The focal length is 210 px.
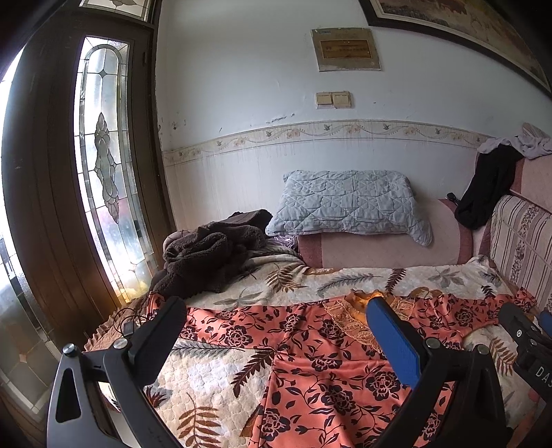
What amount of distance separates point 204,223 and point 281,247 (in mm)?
681

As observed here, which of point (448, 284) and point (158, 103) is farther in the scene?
point (158, 103)

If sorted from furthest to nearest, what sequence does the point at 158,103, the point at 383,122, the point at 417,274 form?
the point at 158,103 > the point at 383,122 > the point at 417,274

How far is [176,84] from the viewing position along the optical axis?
1.003 meters

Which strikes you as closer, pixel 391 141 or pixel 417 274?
pixel 417 274

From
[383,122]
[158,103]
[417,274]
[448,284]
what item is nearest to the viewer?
[448,284]

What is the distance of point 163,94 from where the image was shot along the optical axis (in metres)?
1.038

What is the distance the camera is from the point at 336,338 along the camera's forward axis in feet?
1.511

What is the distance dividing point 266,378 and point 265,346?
8.5 centimetres

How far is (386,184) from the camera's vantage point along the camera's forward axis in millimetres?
775

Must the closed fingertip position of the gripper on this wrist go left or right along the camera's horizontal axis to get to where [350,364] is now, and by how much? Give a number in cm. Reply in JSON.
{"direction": "right", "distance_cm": 15.9}

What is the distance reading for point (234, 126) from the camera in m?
1.046

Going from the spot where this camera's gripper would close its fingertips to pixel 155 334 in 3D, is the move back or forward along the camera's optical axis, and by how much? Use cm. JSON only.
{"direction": "back", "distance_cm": 5.4}

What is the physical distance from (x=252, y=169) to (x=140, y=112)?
802mm

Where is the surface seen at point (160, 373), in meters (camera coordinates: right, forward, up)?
(-0.274, 0.376, -0.328)

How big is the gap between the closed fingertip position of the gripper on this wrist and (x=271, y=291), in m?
0.571

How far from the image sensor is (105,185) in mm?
793

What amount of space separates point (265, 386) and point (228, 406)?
0.091 m

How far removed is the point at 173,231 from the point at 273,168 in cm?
77.6

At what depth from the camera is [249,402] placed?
1.063 feet

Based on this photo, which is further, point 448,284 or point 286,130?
point 286,130

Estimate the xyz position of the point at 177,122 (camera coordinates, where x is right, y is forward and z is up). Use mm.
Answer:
(-631, 1115, 743)

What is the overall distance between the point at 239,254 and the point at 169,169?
87.7 centimetres

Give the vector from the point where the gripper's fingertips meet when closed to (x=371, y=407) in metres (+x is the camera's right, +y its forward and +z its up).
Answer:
(0.180, 0.139, -0.284)

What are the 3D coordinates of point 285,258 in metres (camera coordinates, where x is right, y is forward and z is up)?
(0.042, 0.853, -0.086)

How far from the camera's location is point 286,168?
3.478ft

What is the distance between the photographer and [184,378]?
1.216ft
